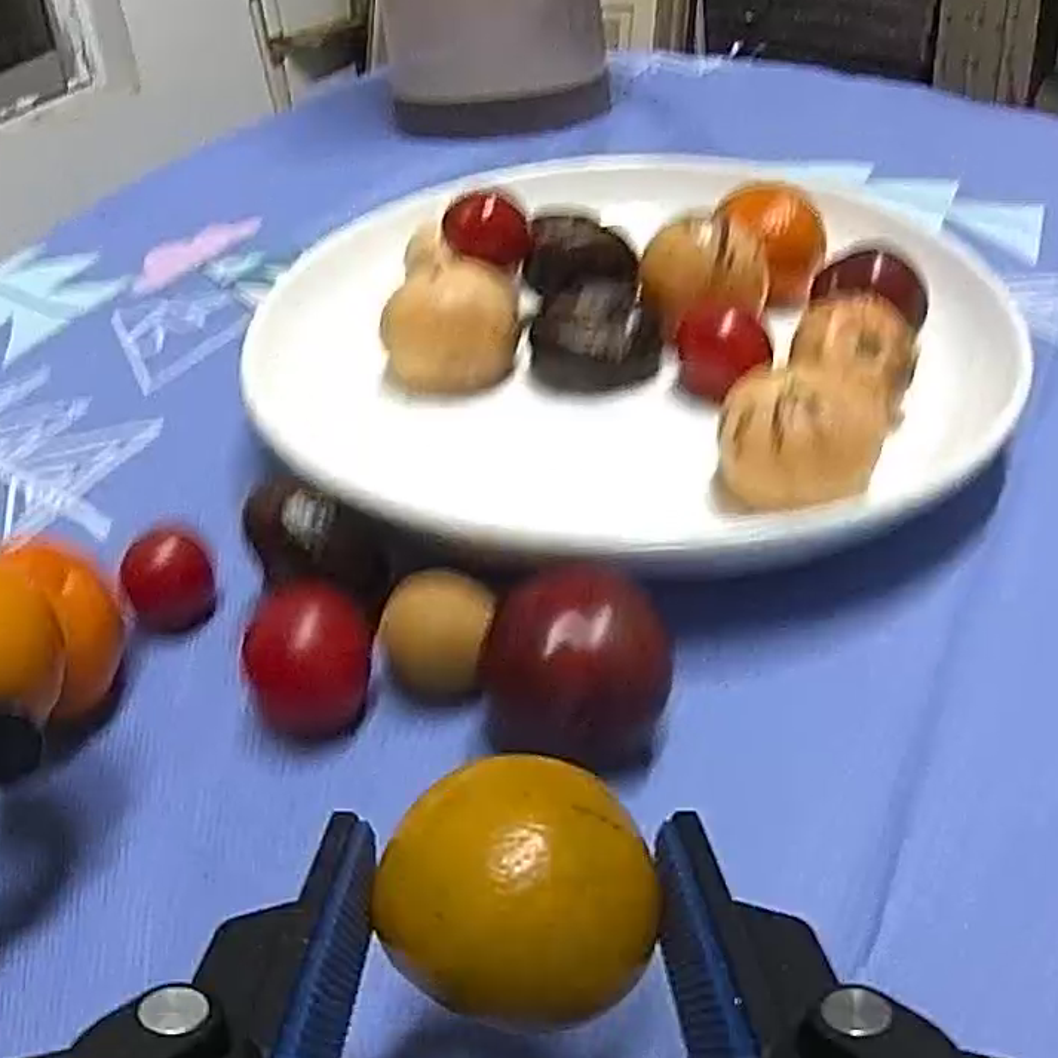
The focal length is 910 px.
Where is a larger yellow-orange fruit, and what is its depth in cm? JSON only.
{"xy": [520, 899], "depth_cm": 10.2}
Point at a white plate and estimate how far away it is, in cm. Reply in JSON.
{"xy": [511, 471], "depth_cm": 26.1}
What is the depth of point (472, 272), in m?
0.277
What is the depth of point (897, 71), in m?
1.170
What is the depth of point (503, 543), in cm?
20.1
